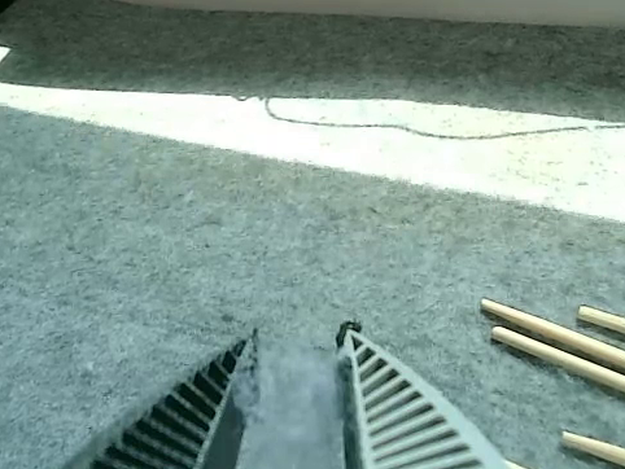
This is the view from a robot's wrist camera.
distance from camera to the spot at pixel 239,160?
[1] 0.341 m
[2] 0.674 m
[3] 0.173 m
[1]
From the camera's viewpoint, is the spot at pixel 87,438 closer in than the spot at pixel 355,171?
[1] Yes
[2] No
[1]
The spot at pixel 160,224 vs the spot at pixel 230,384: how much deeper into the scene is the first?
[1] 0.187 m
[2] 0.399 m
[1]
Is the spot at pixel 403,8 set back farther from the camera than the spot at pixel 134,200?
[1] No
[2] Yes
[2]
